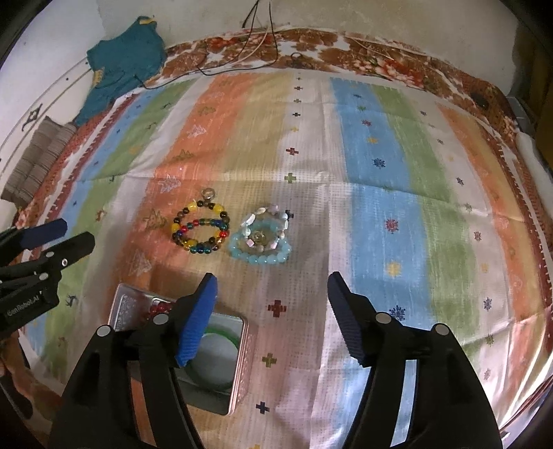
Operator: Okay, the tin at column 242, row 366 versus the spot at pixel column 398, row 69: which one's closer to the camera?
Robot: tin at column 242, row 366
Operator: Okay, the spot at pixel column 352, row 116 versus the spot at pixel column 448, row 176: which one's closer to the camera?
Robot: spot at pixel column 448, row 176
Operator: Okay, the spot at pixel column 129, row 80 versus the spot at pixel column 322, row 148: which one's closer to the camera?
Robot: spot at pixel column 322, row 148
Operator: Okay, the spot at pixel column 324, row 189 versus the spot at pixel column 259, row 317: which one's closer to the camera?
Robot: spot at pixel column 259, row 317
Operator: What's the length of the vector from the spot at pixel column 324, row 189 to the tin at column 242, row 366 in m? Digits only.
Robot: 0.230
